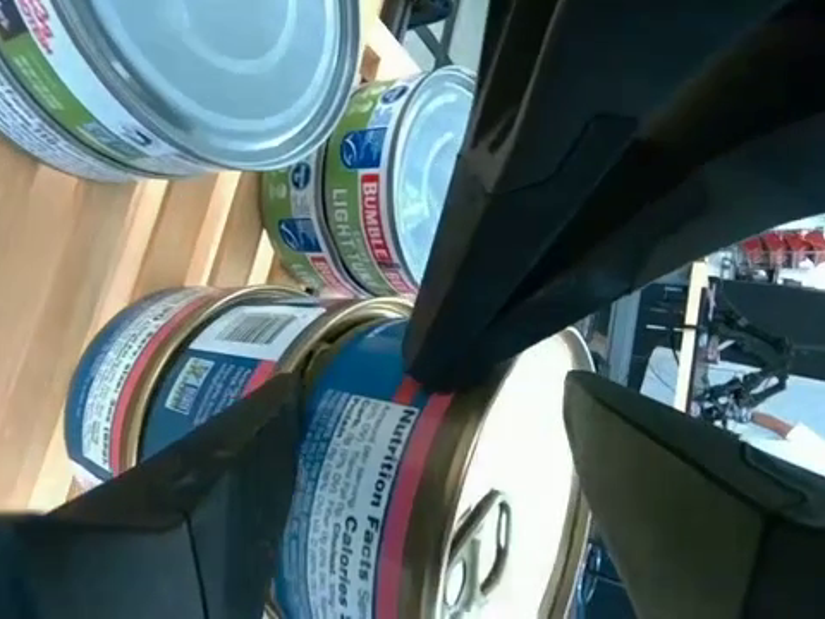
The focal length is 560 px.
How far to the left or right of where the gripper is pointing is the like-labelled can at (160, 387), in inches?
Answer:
2.4 inches left or so.
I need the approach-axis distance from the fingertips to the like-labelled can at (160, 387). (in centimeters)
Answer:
2.4 centimeters ahead.
